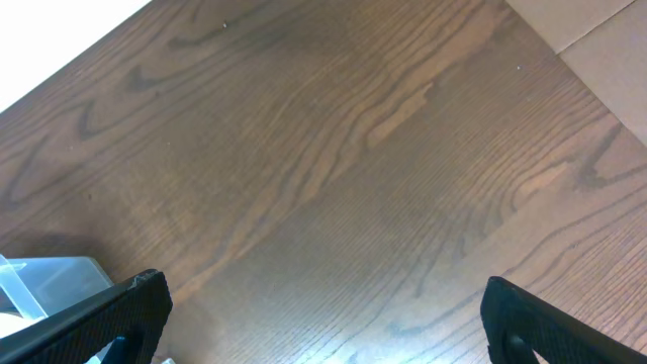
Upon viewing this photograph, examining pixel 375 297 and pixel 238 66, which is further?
pixel 238 66

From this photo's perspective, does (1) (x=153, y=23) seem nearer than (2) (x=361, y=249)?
No

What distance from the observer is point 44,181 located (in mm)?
426

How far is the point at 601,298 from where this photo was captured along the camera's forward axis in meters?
0.397

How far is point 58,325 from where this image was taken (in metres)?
0.066

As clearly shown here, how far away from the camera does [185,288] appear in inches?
16.05

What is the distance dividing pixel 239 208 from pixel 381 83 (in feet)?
0.808

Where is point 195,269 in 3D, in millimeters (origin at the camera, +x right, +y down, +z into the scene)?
(-157, 111, 410)

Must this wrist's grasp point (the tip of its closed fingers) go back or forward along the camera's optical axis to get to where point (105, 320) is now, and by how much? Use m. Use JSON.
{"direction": "back", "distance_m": 0.022}

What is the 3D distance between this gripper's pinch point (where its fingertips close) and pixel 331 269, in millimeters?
321

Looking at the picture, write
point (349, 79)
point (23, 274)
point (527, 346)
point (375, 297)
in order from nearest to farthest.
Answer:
point (527, 346) → point (23, 274) → point (375, 297) → point (349, 79)

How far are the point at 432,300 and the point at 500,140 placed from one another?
0.222 meters

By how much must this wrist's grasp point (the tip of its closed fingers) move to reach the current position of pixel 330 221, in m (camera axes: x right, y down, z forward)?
(0.012, 0.017, 0.318)

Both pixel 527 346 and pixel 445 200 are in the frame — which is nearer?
pixel 527 346

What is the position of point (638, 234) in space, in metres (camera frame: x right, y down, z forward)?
(0.395, 0.066, 0.405)

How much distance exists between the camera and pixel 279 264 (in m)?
0.409

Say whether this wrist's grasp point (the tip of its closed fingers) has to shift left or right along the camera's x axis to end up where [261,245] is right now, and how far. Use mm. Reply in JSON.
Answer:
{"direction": "left", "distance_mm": 74}

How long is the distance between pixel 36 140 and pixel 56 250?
149 millimetres

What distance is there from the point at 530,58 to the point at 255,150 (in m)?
0.383

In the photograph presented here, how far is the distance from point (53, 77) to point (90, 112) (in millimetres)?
75

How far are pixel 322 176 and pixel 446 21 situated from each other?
267 mm

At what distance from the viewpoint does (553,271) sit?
40.2cm

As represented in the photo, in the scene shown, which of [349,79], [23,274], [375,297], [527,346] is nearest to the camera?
[527,346]

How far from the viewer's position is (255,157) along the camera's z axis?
16.68 inches

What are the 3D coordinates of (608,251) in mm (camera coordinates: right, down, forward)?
(357, 88, 403)

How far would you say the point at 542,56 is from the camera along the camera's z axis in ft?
1.414

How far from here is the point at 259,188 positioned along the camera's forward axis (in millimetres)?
419
